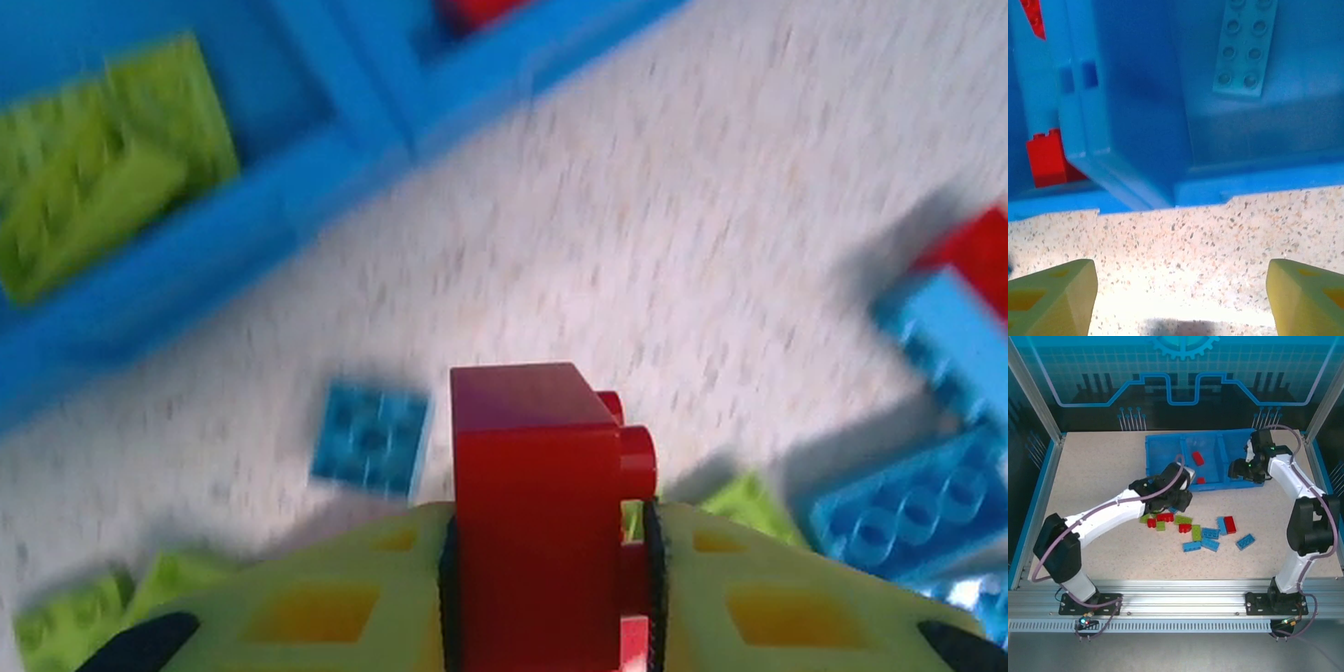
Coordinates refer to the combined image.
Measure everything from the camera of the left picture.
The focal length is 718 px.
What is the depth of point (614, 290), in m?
0.254
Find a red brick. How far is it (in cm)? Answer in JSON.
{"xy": [537, 465], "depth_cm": 8.4}
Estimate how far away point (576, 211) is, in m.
0.259
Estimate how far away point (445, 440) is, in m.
0.241
